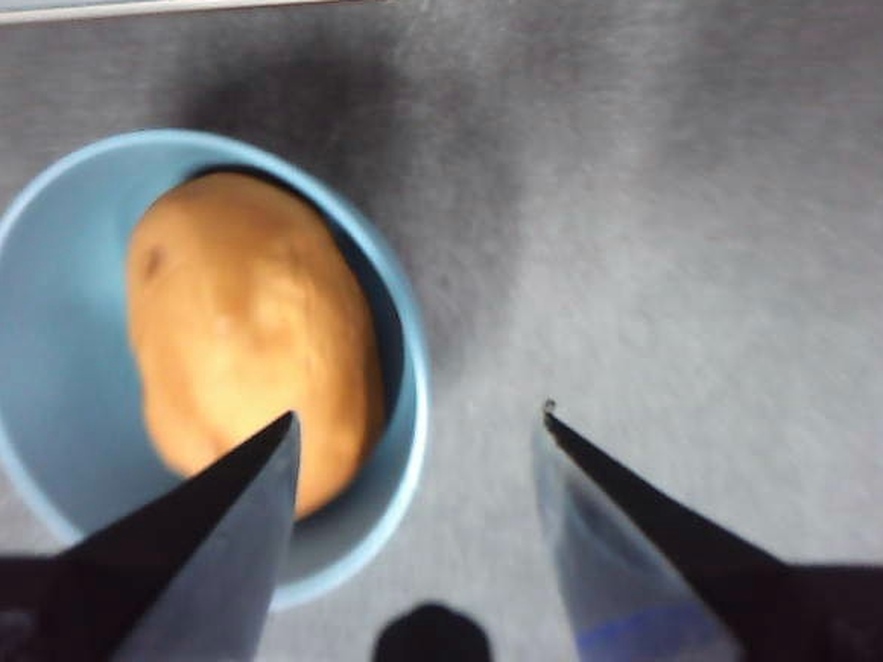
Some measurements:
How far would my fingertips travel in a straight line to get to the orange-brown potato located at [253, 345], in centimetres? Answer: Around 5.2 centimetres to the orange-brown potato located at [253, 345].
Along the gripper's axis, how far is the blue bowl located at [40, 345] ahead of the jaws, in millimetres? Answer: 56 millimetres from the fingertips.
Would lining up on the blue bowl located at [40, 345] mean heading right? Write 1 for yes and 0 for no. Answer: 0
